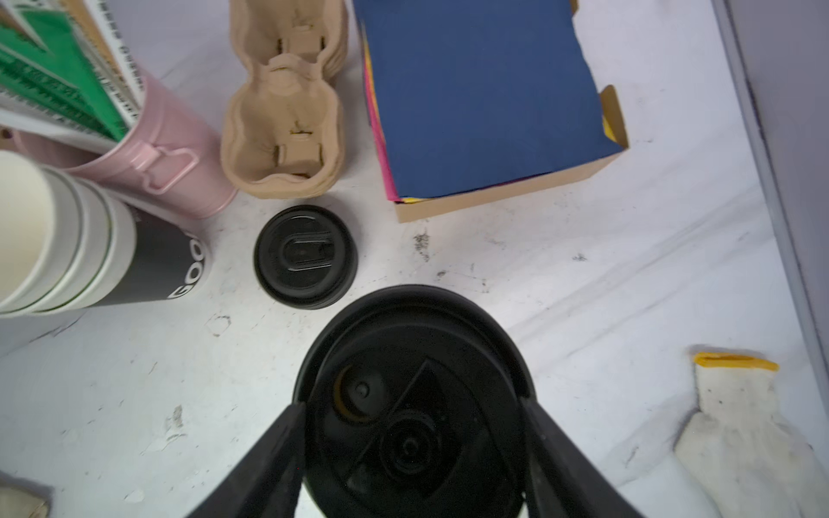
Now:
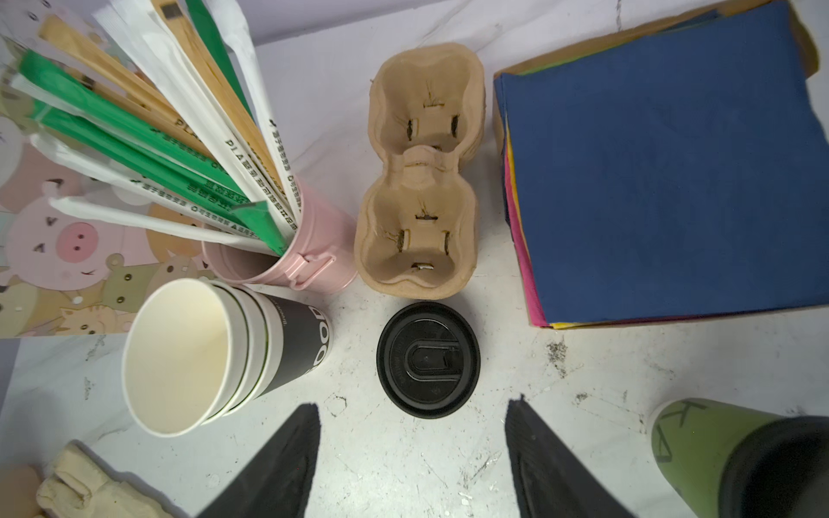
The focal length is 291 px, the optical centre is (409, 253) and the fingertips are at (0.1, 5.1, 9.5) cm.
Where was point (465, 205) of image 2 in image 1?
[329, 107]
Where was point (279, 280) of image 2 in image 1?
[126, 175]
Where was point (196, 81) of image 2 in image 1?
out of view
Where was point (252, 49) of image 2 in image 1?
out of view
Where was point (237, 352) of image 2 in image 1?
[63, 226]
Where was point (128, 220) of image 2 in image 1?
out of view
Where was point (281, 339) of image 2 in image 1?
[133, 236]
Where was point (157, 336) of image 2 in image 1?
out of view
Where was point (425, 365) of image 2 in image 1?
[301, 258]
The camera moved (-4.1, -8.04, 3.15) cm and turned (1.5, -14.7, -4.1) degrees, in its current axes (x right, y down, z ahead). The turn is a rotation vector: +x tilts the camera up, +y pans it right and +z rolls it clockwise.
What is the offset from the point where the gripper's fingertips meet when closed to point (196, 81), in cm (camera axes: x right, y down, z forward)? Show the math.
Same point in image 1: out of view, so can't triangulate
Depth by eye: about 17.0 cm
Right of the camera: about -12.5 cm
Down from the camera: about -9.4 cm
From the fingertips = (right, down, depth) - fingertips = (-12.5, -9.4, 17.0) - (0.1, 5.1, 9.5) = (-12.6, -14.5, 7.5) cm
Is that point where the fingertips would close? no
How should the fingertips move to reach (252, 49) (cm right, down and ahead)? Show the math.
Same point in image 1: out of view, so can't triangulate
Depth by eye: about 14.8 cm
Right of the camera: about -8.0 cm
Down from the camera: about -9.7 cm
From the fingertips = (right, down, depth) - fingertips = (-8.0, -9.7, 14.8) - (0.1, 5.1, 9.5) = (-8.1, -14.8, 5.3) cm
Is that point where the fingertips would close? no
